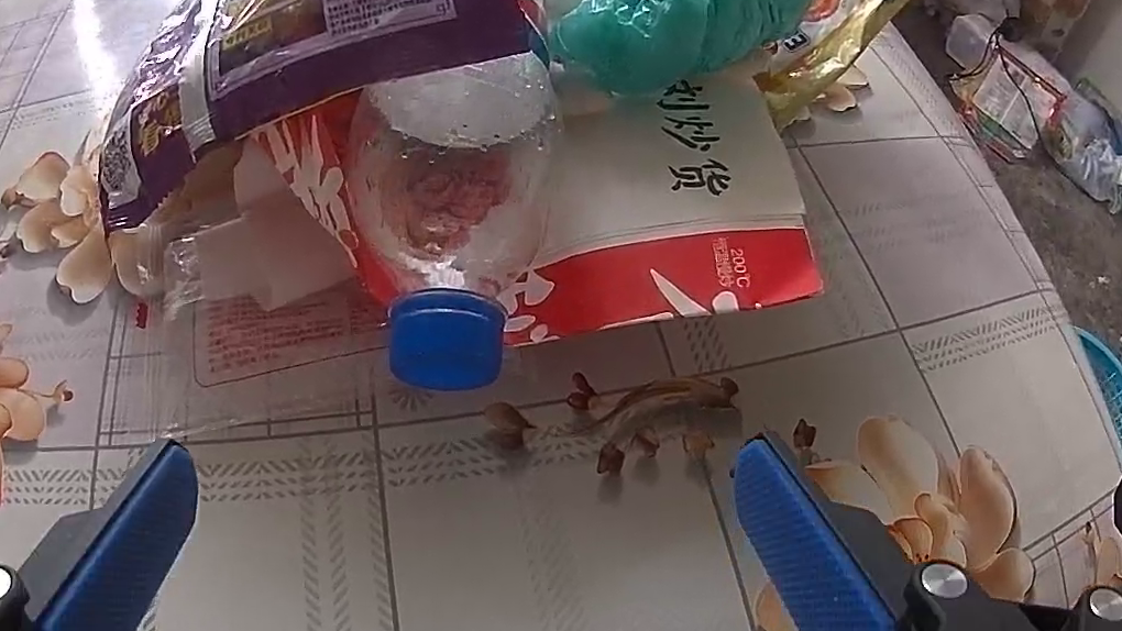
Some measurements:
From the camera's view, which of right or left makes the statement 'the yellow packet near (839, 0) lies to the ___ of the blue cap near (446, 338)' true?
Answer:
right
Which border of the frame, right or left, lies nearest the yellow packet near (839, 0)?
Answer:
right
